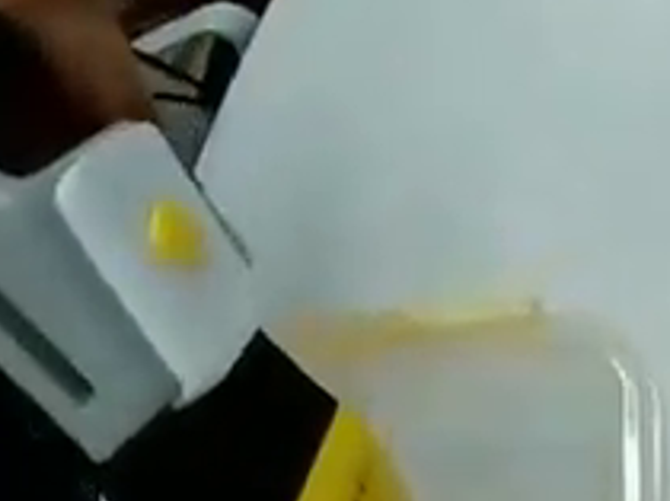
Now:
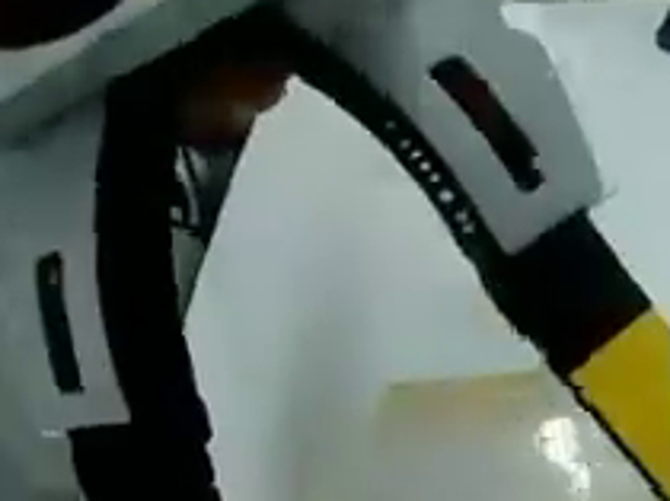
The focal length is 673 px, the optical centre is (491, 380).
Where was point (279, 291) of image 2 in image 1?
[271, 177]
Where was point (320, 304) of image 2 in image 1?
[310, 192]
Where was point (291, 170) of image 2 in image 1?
[313, 30]
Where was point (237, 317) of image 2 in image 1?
[228, 208]
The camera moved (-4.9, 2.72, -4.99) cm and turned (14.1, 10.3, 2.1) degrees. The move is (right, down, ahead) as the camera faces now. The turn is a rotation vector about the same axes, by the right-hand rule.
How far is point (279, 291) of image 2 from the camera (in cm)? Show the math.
Match in image 1: (271, 177)
Lens distortion: too large to triangulate
Depth by eye ≈ 34.1 cm
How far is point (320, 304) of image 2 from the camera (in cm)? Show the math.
Match in image 1: (310, 192)
Lens distortion: too large to triangulate
Depth by eye ≈ 33.0 cm
